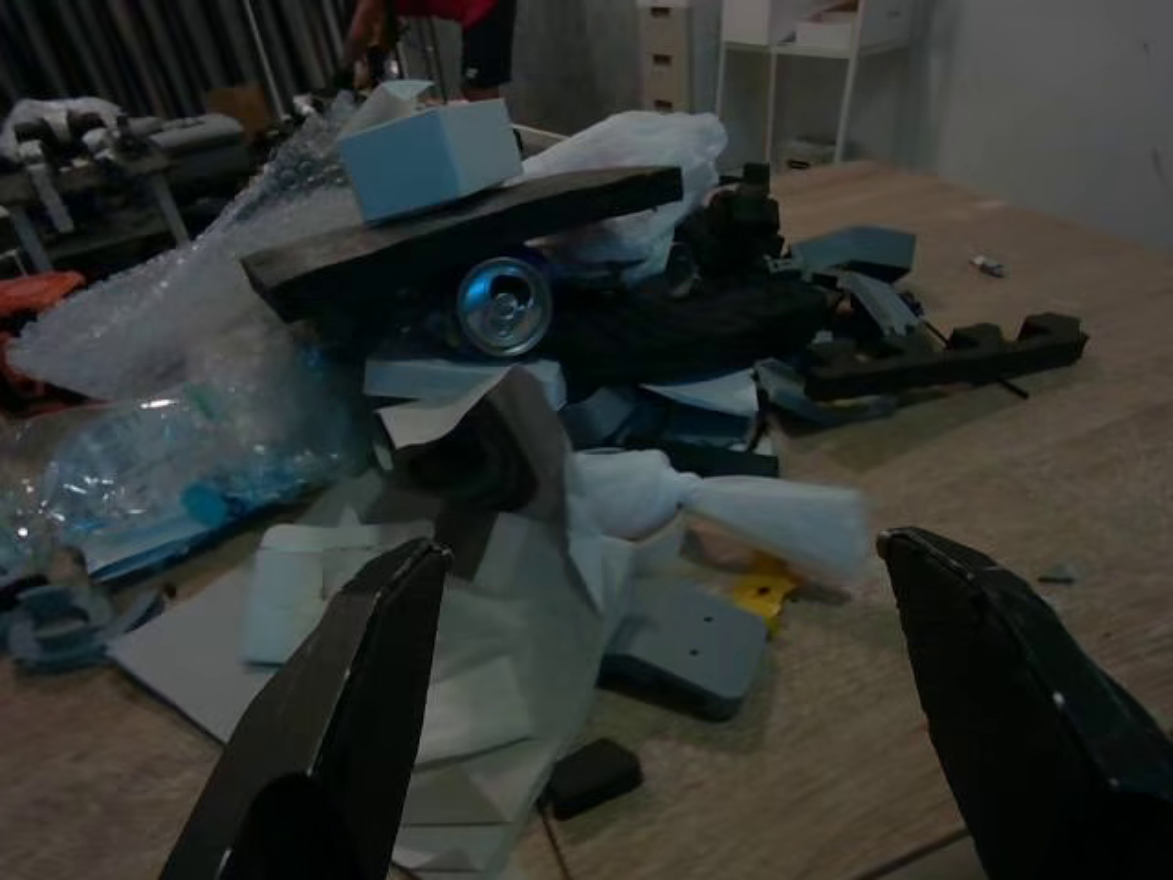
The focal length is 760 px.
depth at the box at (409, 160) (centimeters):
42.1
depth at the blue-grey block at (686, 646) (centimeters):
30.2
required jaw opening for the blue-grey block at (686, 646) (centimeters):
5.5
